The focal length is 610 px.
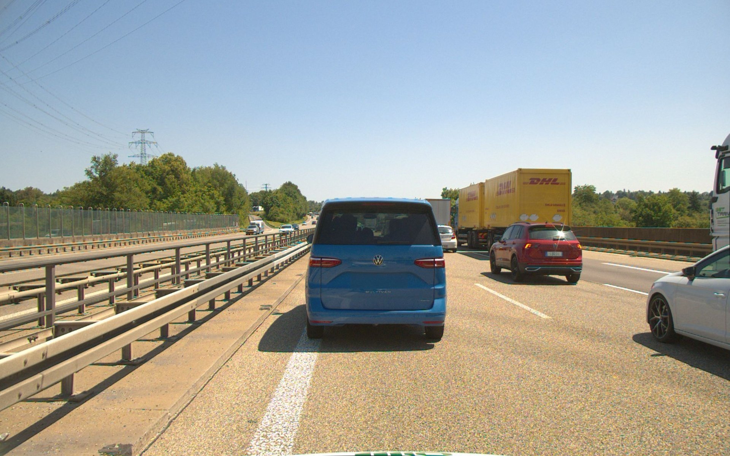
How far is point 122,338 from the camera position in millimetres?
5281

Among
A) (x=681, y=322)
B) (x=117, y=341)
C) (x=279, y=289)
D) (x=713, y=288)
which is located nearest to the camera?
(x=117, y=341)

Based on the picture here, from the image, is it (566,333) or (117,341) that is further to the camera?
(566,333)

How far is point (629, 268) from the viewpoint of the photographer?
22.7m

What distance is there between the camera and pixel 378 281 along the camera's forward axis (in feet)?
25.5

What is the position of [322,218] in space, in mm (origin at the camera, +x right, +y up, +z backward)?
(-616, 75, -7879)

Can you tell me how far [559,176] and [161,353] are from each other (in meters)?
24.6

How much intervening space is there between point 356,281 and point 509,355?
6.72 feet

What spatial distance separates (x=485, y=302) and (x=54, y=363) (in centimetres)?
926

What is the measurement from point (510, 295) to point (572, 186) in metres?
16.4

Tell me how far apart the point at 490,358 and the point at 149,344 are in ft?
13.4

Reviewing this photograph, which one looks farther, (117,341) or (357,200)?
(357,200)

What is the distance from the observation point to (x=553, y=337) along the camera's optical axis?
8535 mm

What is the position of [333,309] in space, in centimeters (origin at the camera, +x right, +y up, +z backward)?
(-47, -102, -769)

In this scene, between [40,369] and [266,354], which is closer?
[40,369]

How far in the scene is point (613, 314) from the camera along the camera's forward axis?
10935 millimetres

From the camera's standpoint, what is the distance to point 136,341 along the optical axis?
5597 mm

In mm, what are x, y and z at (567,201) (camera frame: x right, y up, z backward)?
(9174, 1004, -28622)

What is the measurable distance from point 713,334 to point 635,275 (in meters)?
12.4

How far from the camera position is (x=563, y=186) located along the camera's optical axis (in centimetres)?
2865

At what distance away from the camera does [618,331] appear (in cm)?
919

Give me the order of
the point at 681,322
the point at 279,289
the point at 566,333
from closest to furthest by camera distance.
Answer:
the point at 681,322, the point at 566,333, the point at 279,289

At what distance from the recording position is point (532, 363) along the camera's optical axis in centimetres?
683
